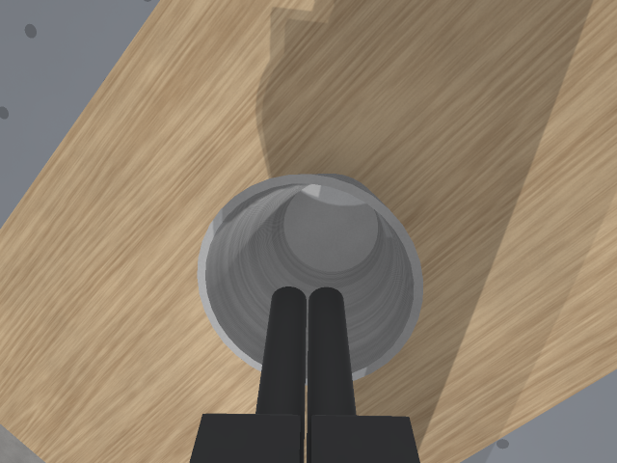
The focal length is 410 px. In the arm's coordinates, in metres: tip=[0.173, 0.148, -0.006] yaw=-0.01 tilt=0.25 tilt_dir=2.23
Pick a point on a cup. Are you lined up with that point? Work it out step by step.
Cup: pixel (310, 258)
Where the gripper would land: (329, 247)
Error right in the image: about -0.009 m
Error up in the image: about -0.008 m
Image right, in the arm's axes = (cos(yaw), sin(yaw)) = (cos(-0.01), sin(-0.01)) = (1.000, -0.010)
Image up, in the arm's axes = (-sin(yaw), cos(yaw)) = (0.010, 1.000)
Move = error right * image right + error up * image up = -0.009 * (1.000, -0.010) + (-0.008) * (0.010, 1.000) = (-0.009, -0.008) m
Goal = tip + move = (0.173, 0.148) + (-0.009, -0.008) = (0.164, 0.140) m
Distance to move = sqrt((-0.009)^2 + (-0.008)^2) = 0.012 m
Lined up (within 0.02 m)? 0.012 < 0.02, so yes
